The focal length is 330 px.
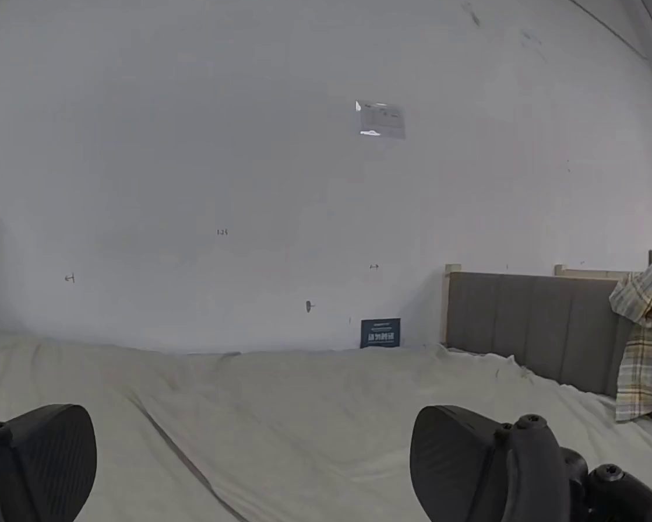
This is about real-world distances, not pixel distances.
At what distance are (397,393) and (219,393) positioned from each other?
450mm

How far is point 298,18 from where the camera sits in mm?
1291

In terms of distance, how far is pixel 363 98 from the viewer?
1364mm

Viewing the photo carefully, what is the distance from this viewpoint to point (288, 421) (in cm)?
64.3

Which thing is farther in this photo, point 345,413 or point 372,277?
point 372,277

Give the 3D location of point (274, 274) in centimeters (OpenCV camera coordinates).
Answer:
(-19.7, 5.2, 125.6)

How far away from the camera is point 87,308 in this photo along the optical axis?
3.495 feet

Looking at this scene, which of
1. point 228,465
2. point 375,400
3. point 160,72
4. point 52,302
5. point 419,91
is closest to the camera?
point 228,465

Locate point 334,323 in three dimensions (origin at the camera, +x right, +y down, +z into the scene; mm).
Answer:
(37, 249, 1313)

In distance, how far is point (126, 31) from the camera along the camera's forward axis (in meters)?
1.080

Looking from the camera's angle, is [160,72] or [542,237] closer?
[160,72]

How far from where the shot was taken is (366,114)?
1.366 meters

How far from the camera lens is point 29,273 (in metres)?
0.996

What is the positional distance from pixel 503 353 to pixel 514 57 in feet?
5.825

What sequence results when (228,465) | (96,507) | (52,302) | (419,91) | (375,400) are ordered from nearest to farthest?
(96,507) → (228,465) → (375,400) → (52,302) → (419,91)

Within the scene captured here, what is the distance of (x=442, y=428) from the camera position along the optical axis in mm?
91

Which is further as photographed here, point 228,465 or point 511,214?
point 511,214

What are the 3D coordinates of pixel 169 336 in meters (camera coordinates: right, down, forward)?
(-0.588, 0.296, 1.149)

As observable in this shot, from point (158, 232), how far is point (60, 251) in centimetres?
44.5

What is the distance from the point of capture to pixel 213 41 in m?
1.189

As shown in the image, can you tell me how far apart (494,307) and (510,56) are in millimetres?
1613

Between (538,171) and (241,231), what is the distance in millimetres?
1641

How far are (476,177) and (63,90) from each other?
6.481 ft
